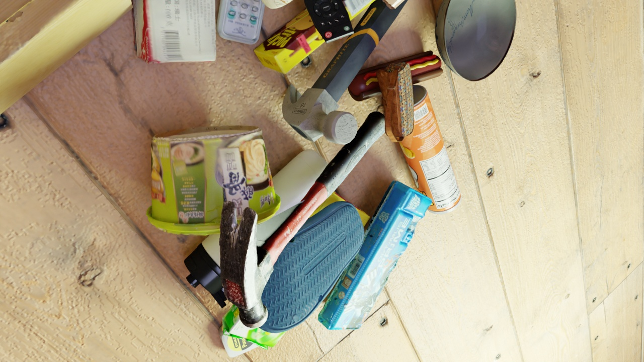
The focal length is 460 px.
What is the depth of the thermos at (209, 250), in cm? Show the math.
Opposite edges: (306, 149), (204, 288)
True size across the line of sight ≈ 23.0 cm
Size in pixels = √((306 - 204)² + (288 - 149)²) = 172 px
Depth = focal length × true size / size in pixels = 460 × 23.0 / 172 = 61.5 cm
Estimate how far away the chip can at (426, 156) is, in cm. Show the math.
Opposite edges: (413, 85), (453, 208)
True size across the line of sight ≈ 20.0 cm
Size in pixels = √((453 - 413)² + (208 - 85)²) = 129 px
Depth = focal length × true size / size in pixels = 460 × 20.0 / 129 = 71.3 cm
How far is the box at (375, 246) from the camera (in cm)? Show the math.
Opposite edges: (413, 189), (335, 329)
True size across the line of sight ≈ 25.0 cm
Size in pixels = √((413 - 335)² + (329 - 189)²) = 160 px
Depth = focal length × true size / size in pixels = 460 × 25.0 / 160 = 71.9 cm
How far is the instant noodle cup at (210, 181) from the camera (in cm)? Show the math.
Opposite edges: (151, 197), (280, 197)
True size across the line of sight ≈ 14.2 cm
Size in pixels = 280 - 151 = 129 px
Depth = focal length × true size / size in pixels = 460 × 14.2 / 129 = 50.6 cm
